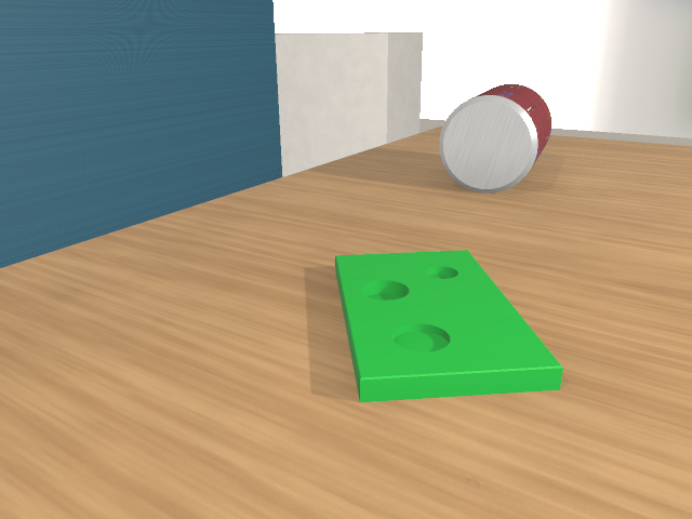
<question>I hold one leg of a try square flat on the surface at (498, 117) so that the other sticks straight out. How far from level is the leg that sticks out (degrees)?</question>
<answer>0°.</answer>
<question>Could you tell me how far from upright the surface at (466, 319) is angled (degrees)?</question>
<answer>90°.</answer>
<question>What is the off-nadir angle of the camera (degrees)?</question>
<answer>68°.</answer>
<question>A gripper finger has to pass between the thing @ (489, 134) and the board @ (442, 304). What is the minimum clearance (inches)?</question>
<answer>6 inches.</answer>
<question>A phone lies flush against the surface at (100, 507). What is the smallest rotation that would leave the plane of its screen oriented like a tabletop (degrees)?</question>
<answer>0°.</answer>
